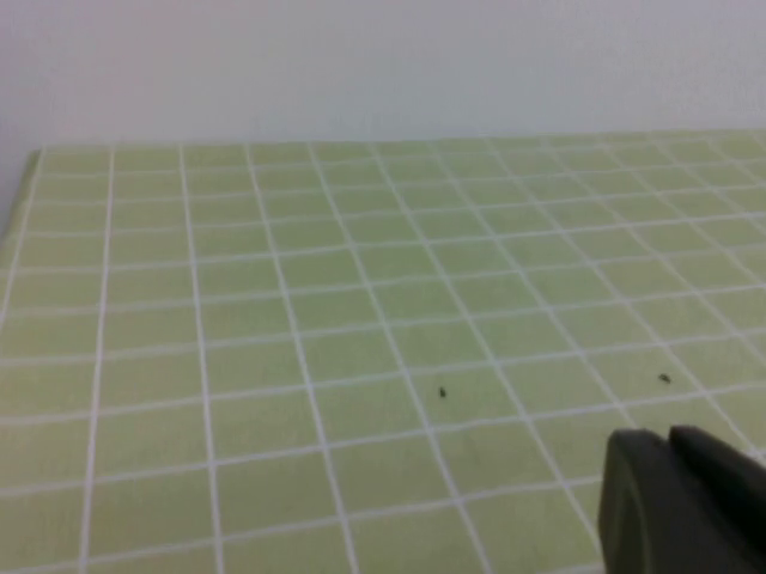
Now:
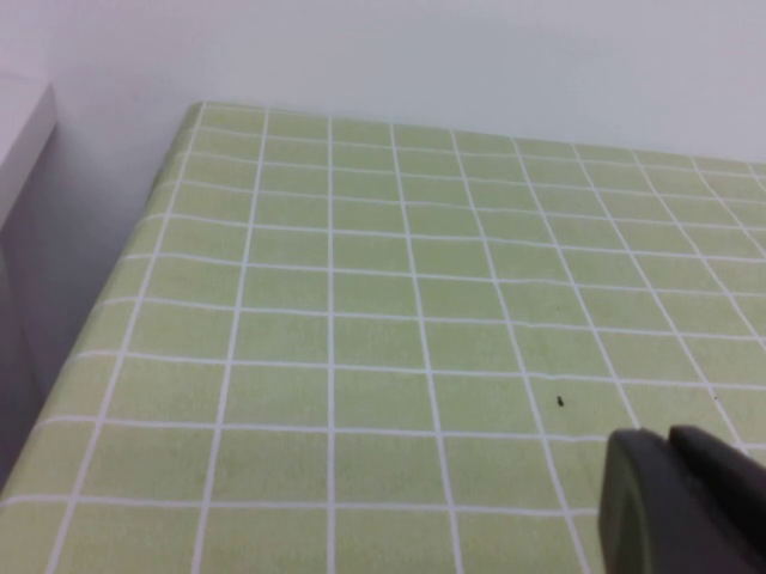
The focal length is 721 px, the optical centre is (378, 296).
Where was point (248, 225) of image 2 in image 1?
[102, 269]
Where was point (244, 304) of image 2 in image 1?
[106, 350]
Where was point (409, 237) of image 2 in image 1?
[276, 255]
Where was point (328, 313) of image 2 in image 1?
[198, 345]
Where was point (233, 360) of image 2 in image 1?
[99, 410]
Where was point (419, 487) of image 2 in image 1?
[309, 504]
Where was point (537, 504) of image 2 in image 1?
[430, 497]
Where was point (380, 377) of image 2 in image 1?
[258, 400]
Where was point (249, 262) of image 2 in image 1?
[107, 307]
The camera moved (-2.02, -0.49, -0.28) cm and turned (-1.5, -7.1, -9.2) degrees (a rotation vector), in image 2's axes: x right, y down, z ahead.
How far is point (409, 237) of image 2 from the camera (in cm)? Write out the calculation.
Match in image 1: (276, 255)
Lens distortion: small
Corrected for the turn = (276, 255) rotated by (1.5, 7.1, 9.2) degrees = (375, 228)
Parallax in x = 375 − 409 = -34 px
Pixels from centre = 375 − 378 = -3 px
Depth = (focal length × move right − pixels from centre × move ahead) ÷ parallax = (721 × (-2.02) − (-3) × (-0.28)) ÷ (-34) = (-1456.42 − 0.84) ÷ (-34) = -1457.26 ÷ (-34) = 42.9 cm
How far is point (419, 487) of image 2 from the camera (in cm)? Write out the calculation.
Match in image 1: (309, 504)
Lens distortion: small
Corrected for the turn = (309, 504) rotated by (1.5, 7.1, 9.2) degrees = (368, 476)
Parallax in x = 368 − 419 = -51 px
Pixels from centre = 368 − 378 = -10 px
Depth = (focal length × move right − pixels from centre × move ahead) ÷ parallax = (721 × (-2.02) − (-10) × (-0.28)) ÷ (-51) = (-1456.42 − 2.8) ÷ (-51) = -1459.22 ÷ (-51) = 28.6 cm
